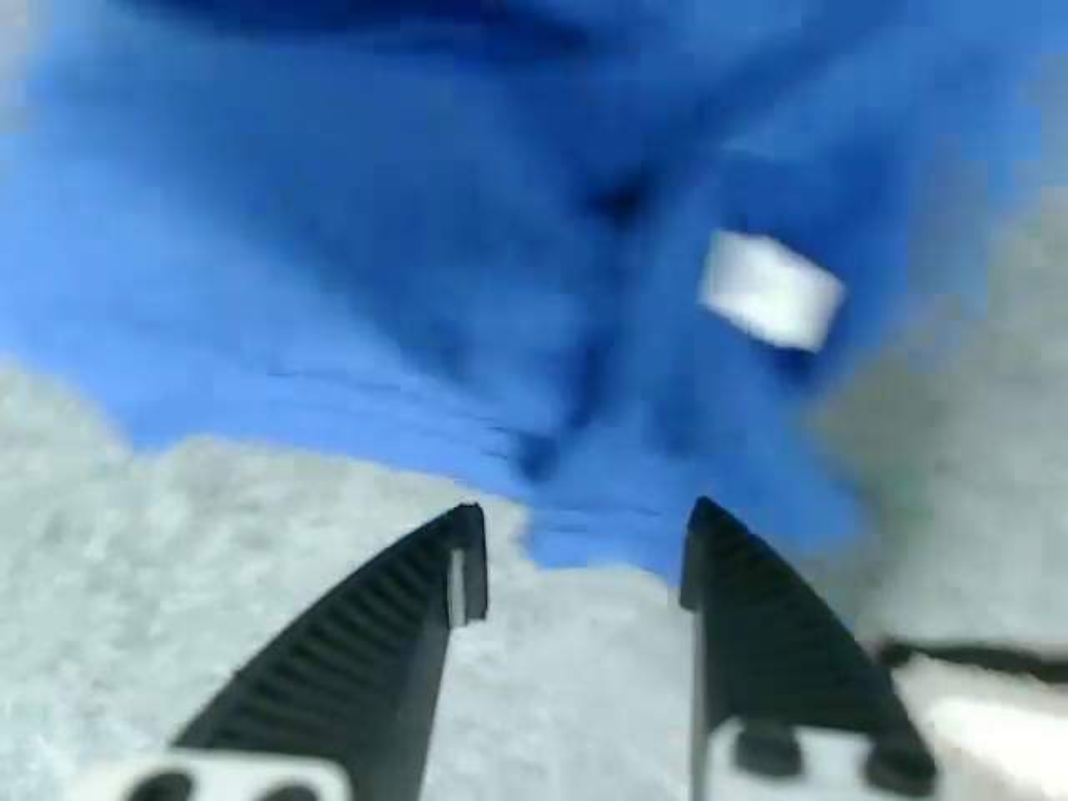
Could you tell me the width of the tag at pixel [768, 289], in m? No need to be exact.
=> My estimate is 0.02 m.
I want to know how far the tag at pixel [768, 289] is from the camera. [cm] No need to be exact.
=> Maybe 16 cm.
